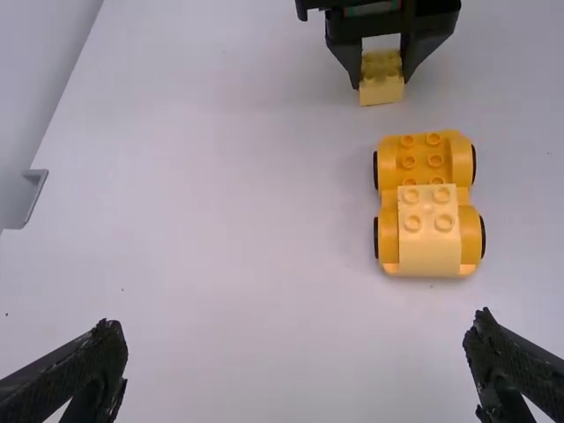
Which way should the camera pan to push the yellow block located at (381, 78) further from the centre of the view, left or right? Return JSON. Answer: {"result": "left"}
If the yellow block located at (381, 78) were shoved to the left across the picture, would it head toward the edge or the middle? Return JSON. Answer: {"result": "the middle"}
If the camera were level and pointing due north, would the car be toward the east or west? Return JSON. Answer: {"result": "east"}
